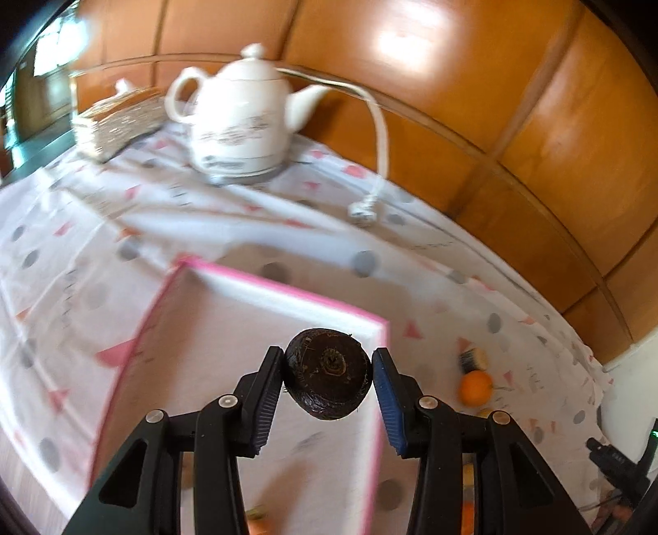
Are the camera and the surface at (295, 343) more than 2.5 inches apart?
yep
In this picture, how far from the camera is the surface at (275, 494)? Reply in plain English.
The surface at (275, 494) is at a depth of 5.3 inches.
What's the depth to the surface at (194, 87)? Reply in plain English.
By my estimate, the surface at (194, 87) is 14.8 inches from the camera.
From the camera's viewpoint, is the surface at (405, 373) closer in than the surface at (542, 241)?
yep
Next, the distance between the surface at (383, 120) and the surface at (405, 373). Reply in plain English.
distance from the surface at (383, 120) to the surface at (405, 373) is roughly 14.2 inches
